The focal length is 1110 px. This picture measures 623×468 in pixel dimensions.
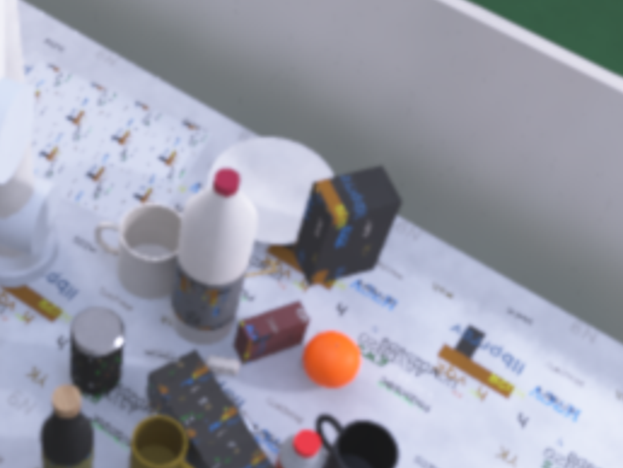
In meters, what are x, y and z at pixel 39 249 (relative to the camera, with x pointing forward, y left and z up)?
(1.423, 0.354, -0.021)

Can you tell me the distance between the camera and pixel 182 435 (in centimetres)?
129.8

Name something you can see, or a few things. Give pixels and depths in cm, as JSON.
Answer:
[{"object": "bottle", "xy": [68, 442], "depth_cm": 117.9}, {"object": "box", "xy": [211, 433], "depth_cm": 131.9}]

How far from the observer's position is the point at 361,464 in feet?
4.595

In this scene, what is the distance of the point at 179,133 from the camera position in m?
1.645

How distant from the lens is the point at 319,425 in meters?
1.365

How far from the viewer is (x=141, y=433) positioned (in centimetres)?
131.3

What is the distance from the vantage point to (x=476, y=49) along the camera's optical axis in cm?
146.7

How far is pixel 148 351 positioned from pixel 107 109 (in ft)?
1.373

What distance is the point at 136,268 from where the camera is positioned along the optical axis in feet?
4.665

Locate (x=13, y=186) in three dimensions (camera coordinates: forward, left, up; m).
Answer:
(1.305, 0.358, 0.057)

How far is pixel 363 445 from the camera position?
137.6 cm
